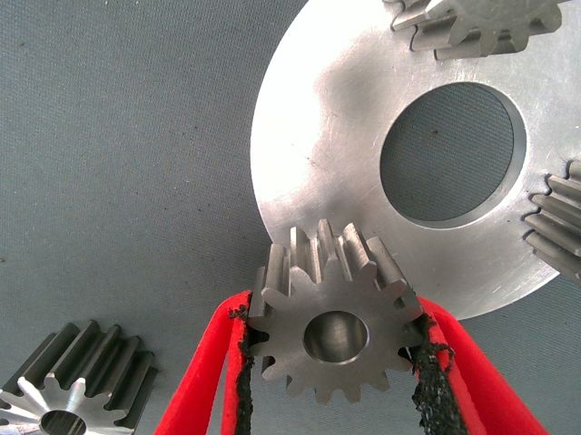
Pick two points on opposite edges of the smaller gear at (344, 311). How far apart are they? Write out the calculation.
Real size: about 3.9 cm
Opposite edges: (250, 311), (420, 311)
Size in pixels = 420 - 250 = 170 px
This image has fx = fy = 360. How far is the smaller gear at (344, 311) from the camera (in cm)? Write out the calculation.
Depth = focal length * real size / size in pixels = 360 * 3.9 / 170 = 8.3 cm
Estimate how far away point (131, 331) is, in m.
0.15
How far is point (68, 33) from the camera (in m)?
0.11
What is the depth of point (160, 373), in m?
0.16
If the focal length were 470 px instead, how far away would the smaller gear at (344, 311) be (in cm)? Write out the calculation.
Depth = focal length * real size / size in pixels = 470 * 3.9 / 170 = 10.8 cm
